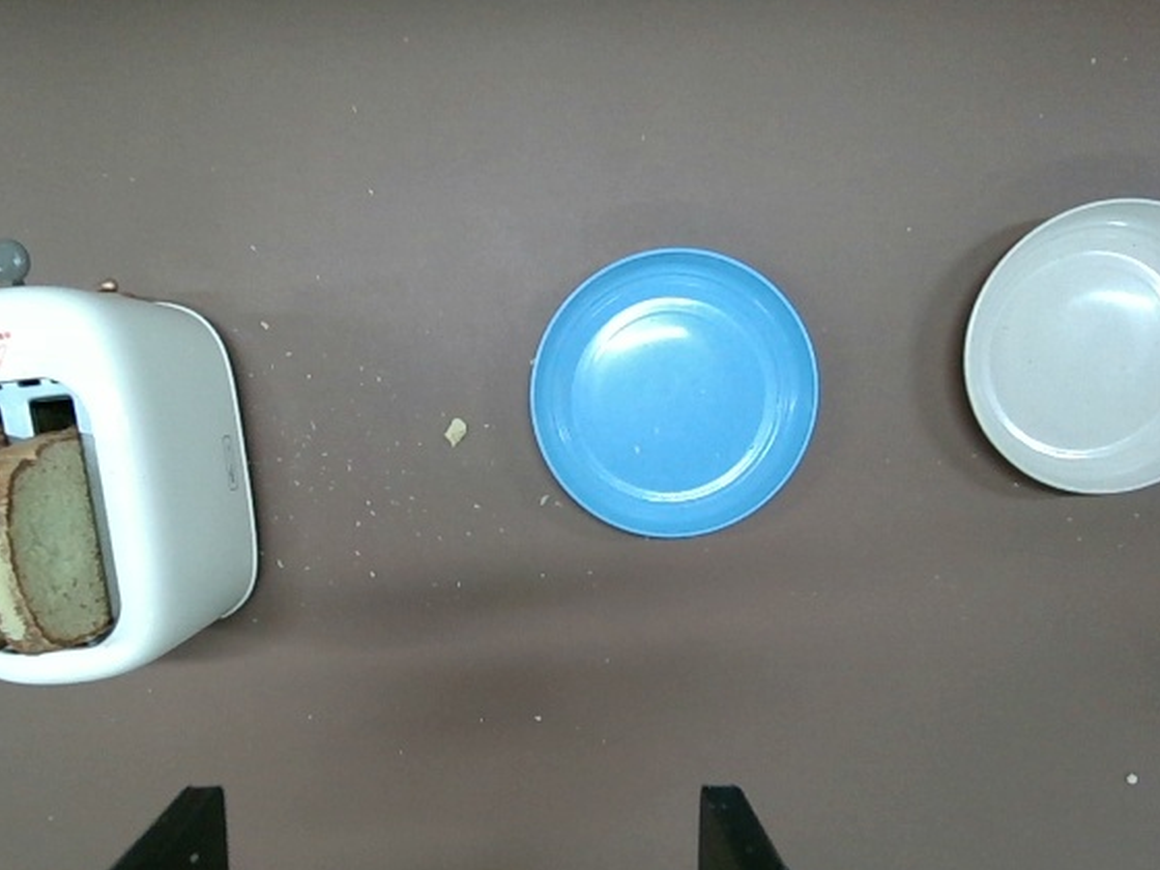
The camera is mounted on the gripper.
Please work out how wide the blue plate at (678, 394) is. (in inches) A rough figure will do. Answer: 8 inches
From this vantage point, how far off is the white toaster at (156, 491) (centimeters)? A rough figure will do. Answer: 45 centimeters
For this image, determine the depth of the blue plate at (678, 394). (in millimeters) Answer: 572 millimeters
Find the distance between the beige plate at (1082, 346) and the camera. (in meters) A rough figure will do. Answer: 0.55 meters
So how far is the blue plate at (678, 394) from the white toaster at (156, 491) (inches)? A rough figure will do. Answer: 14 inches
